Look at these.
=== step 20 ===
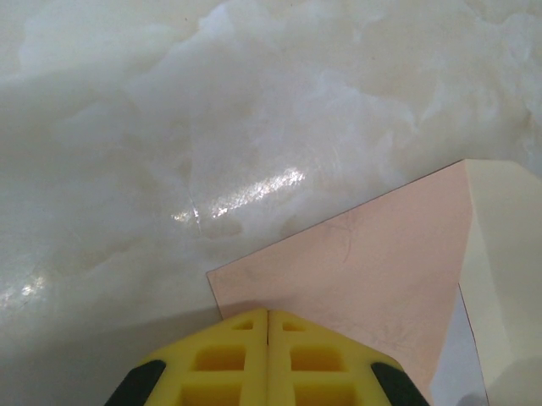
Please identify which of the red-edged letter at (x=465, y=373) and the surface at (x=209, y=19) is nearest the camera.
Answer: The surface at (x=209, y=19)
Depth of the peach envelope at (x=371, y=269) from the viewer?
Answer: ~4.4 in
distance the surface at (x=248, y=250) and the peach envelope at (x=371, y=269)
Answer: ~1.8 in
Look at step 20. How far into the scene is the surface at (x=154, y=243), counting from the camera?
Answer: ~3.3 in
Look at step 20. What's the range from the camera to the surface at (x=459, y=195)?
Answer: ~5.2 in
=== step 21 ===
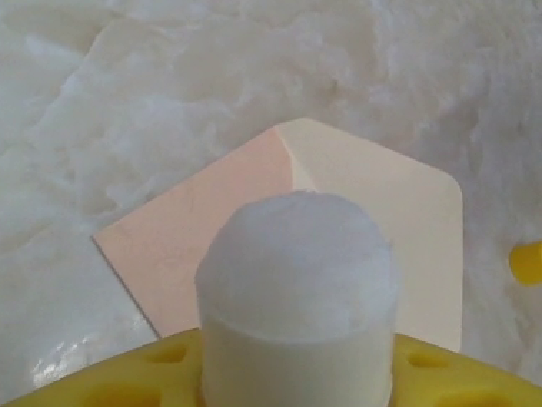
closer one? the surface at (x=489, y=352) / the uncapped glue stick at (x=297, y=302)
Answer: The uncapped glue stick at (x=297, y=302)
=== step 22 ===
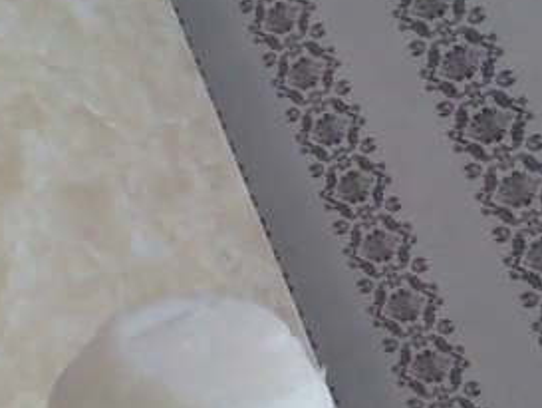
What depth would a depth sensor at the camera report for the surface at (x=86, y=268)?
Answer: ~19.7 in
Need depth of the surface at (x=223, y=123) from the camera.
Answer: ~31.7 in
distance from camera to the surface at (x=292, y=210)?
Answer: ~30.7 in
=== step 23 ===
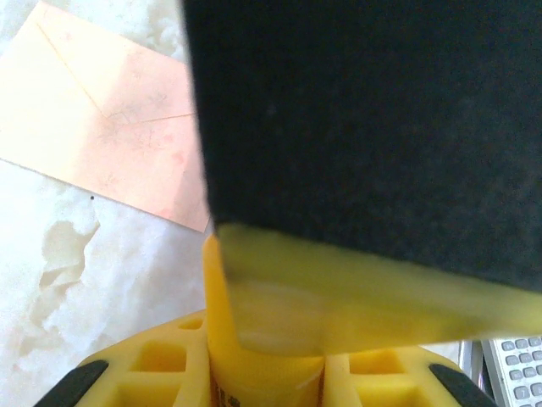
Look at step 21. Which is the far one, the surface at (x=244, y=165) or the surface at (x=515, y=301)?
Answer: The surface at (x=515, y=301)
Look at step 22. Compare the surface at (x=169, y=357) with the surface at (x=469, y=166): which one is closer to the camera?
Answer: The surface at (x=169, y=357)
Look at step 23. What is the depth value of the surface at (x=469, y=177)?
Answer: ~1.1 in
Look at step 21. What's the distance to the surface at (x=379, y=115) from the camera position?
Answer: ~13.4 in
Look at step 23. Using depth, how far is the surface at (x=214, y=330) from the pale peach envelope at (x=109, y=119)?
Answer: ~7.8 in
